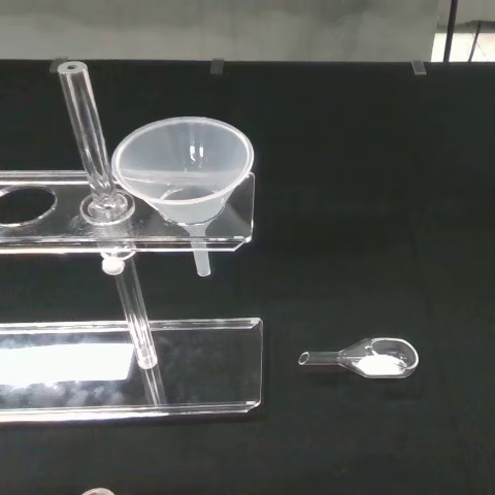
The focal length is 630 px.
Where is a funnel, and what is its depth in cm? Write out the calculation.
Pixel: (182, 164)
Edge pixels: (160, 212), (246, 137)
Size in the image = √((246 − 160)² + (212 − 137)²) = 114 px
Actual size ≈ 7.6 cm
Depth = focal length × actual size / size in the image = 630 × 7.6 / 114 = 42.0 cm
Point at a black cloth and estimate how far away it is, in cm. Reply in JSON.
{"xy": [461, 210], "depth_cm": 73.1}
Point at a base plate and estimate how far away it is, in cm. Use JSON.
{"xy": [65, 371], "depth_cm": 54.2}
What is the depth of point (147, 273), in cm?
63.2
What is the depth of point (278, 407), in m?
0.530
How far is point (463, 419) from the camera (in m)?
0.532
